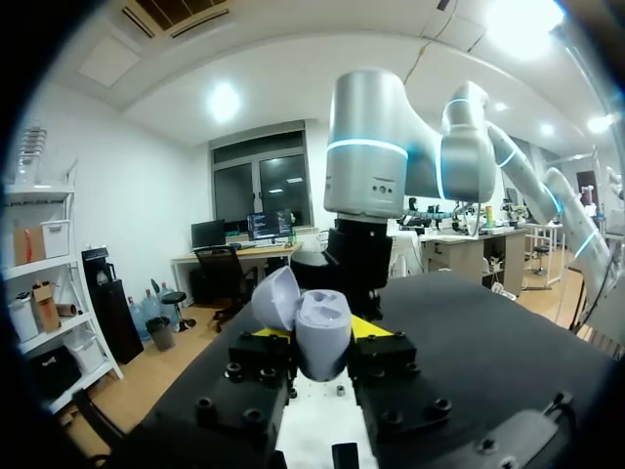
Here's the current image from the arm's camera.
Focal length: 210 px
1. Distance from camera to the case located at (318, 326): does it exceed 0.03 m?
yes
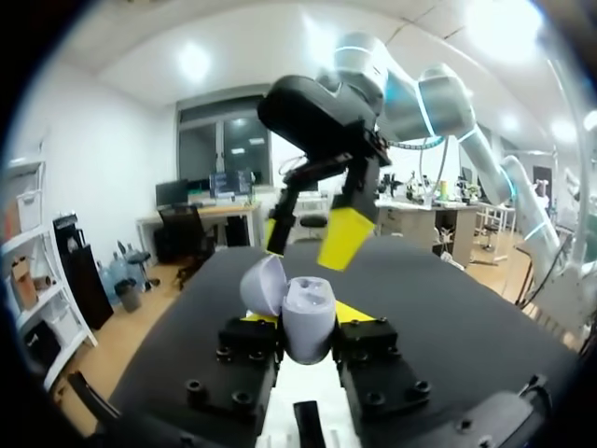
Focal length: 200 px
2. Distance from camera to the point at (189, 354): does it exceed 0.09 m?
yes
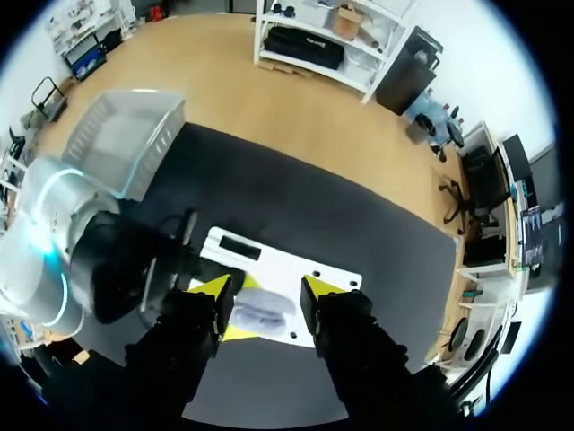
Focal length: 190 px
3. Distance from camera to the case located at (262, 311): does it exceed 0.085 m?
yes
